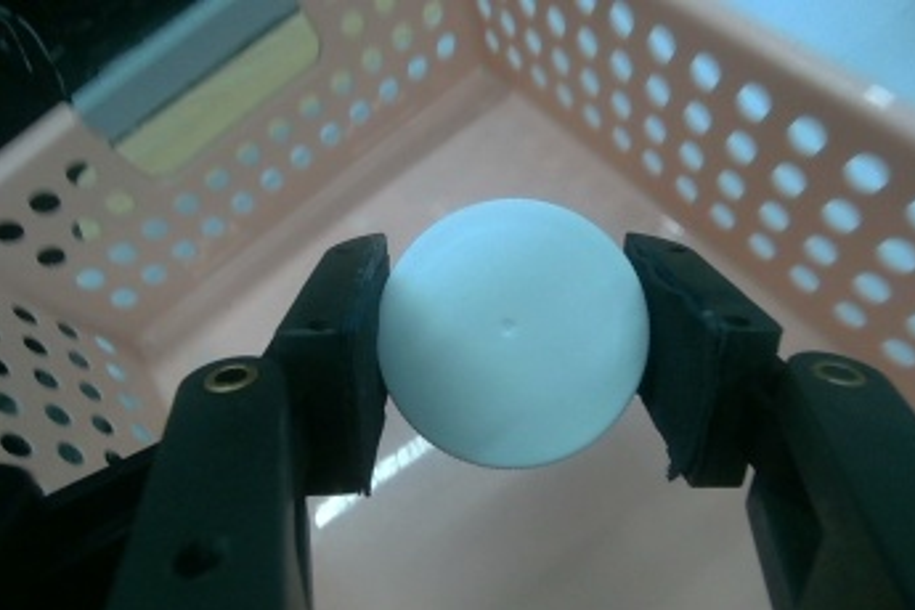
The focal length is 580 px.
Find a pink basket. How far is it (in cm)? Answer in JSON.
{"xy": [762, 147], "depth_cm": 14.5}
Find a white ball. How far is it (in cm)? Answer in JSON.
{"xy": [513, 330], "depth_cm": 9.2}
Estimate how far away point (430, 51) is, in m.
0.225
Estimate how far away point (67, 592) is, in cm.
6.6
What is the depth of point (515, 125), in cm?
23.4
